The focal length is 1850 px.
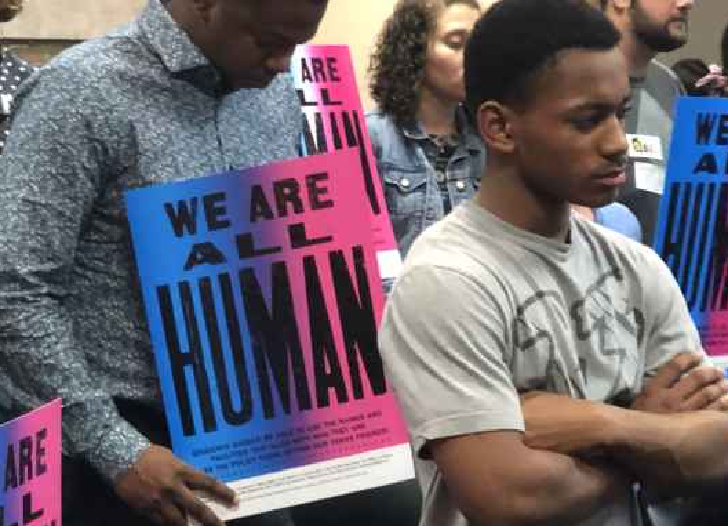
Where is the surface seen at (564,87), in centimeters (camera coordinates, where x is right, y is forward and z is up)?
(24, 217, 21)

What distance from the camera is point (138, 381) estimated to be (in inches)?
101

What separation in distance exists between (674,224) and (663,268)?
132 centimetres

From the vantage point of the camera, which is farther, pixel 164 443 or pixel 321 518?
pixel 321 518

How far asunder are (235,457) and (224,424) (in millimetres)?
48

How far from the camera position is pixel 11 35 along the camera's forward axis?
911 centimetres

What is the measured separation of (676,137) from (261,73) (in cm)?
125

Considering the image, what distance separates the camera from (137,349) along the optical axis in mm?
2577

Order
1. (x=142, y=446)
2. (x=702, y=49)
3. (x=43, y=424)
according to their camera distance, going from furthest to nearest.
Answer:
(x=702, y=49), (x=142, y=446), (x=43, y=424)

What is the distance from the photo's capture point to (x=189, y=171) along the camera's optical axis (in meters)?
2.59

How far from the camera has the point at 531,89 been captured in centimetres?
217

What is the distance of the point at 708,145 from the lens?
3.61 meters

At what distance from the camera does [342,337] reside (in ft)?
8.51

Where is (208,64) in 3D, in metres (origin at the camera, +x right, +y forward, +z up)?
(-0.22, 2.61, 0.28)

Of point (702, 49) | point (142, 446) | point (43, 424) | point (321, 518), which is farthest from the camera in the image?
point (702, 49)

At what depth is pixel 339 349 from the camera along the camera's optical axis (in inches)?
102

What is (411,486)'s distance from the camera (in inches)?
136

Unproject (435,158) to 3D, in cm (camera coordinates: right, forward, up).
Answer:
(17, 445, 25)

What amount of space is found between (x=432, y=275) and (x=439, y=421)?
0.55 ft

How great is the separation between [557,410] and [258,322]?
0.60 m

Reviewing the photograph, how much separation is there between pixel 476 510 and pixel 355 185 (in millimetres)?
692

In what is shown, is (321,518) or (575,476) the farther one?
(321,518)

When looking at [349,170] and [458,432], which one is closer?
[458,432]
